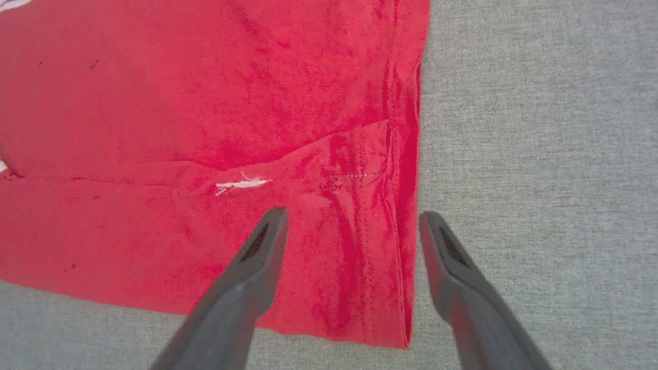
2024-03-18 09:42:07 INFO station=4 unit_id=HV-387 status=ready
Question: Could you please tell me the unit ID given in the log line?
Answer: HV-387

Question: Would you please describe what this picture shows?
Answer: A piece of red fabric with stitched seams lies on a grey woven-looking surface, with two dark, blurry gripper fingers reaching in from the bottom.

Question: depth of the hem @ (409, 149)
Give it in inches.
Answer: Close to 6.0 inches.

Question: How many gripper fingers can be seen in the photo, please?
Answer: Two fingers

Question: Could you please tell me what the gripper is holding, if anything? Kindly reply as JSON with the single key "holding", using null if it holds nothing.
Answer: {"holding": null}

